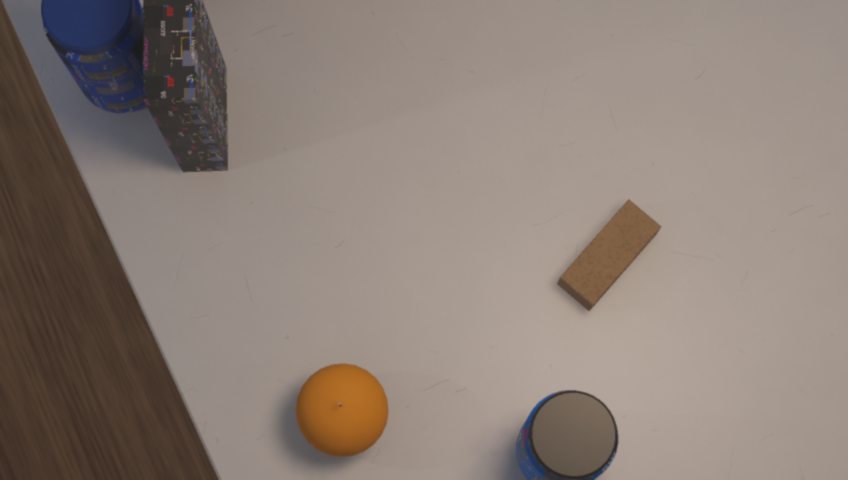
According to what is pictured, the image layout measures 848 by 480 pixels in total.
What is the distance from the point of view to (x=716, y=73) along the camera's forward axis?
1.328 metres

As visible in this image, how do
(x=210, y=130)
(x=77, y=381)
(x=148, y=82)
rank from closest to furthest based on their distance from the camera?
(x=148, y=82)
(x=210, y=130)
(x=77, y=381)

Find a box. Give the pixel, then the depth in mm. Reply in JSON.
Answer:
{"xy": [608, 255], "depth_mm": 1267}

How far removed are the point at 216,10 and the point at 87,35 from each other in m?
0.183

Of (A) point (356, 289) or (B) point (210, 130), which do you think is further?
(A) point (356, 289)

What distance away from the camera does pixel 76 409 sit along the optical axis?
6.298 feet

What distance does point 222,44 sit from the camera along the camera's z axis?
1.332 metres

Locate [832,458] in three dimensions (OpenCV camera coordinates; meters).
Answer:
(0.309, 0.165, 1.263)

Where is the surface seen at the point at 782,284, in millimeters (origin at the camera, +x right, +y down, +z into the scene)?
(277, 34, 1292)

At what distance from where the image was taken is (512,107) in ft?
4.335

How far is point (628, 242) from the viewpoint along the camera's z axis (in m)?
1.269

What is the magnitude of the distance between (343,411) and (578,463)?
17.9cm

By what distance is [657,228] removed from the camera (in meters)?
1.271

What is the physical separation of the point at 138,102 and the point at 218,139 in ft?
0.301

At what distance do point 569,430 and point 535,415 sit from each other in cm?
2.5

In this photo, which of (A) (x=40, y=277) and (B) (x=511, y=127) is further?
(A) (x=40, y=277)

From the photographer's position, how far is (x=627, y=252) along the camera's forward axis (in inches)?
49.89

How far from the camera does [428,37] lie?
133.4 centimetres
